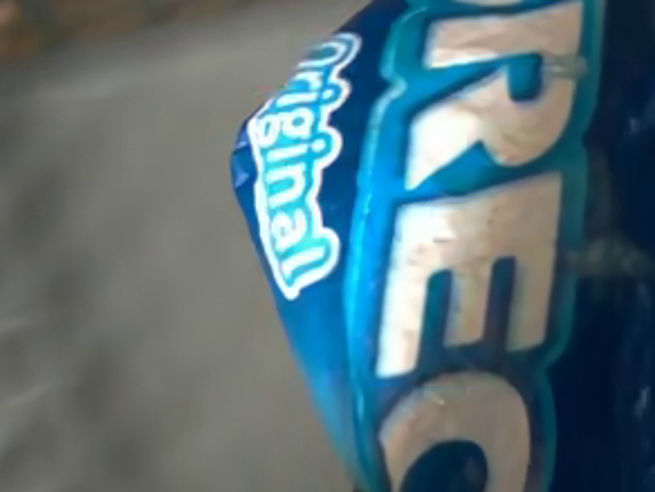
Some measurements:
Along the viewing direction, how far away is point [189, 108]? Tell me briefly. In this image, the depth of point [189, 108] is roughly 0.334 m.
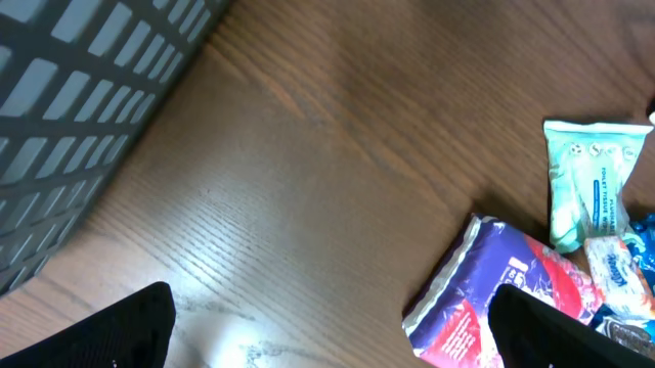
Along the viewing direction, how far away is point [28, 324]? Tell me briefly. In this image, the depth of point [28, 324] is roughly 0.298 m.
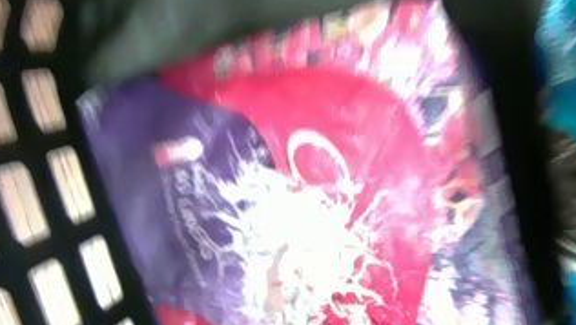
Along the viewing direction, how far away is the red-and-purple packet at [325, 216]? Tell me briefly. In this image, the depth of the red-and-purple packet at [325, 216] is roughly 0.169 m.
